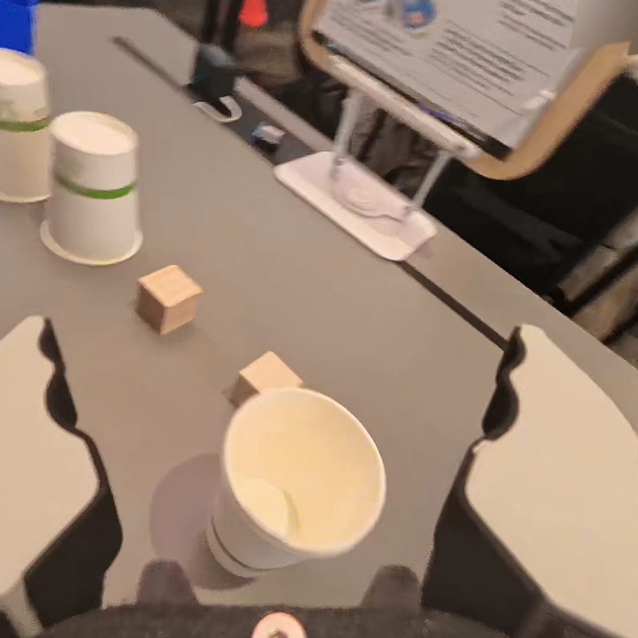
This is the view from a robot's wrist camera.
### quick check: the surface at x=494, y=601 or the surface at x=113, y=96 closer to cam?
the surface at x=494, y=601

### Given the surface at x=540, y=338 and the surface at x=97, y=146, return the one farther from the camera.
the surface at x=97, y=146

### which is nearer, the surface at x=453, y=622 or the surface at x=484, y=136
the surface at x=453, y=622

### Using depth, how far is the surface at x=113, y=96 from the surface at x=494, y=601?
734 mm

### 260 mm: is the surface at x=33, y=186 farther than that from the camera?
yes

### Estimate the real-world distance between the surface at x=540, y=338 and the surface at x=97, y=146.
365 mm

